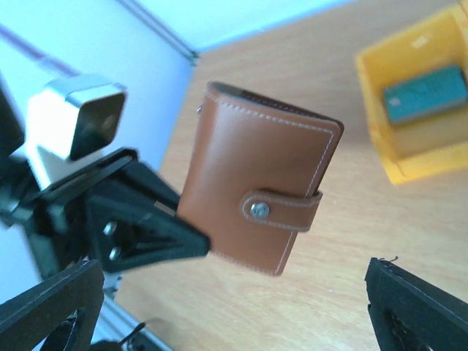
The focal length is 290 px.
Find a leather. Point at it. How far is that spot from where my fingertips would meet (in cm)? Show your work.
Where the fingertips would meet: pixel (233, 275), depth ≈ 9.5 cm
Leather: pixel (264, 149), depth ≈ 14.1 cm
Ahead = object depth − fingertip depth = 14.1 − 9.5 = 4.6 cm
Right of the fingertips ≈ 1.5 cm
Down from the fingertips ≈ -4.5 cm
Total distance = √(ahead² + right² + down²) = √(4.6² + 1.5² + (-4.5)²) = 6.6 cm
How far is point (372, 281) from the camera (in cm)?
9.1
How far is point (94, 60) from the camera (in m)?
0.697
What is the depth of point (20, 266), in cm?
61.7
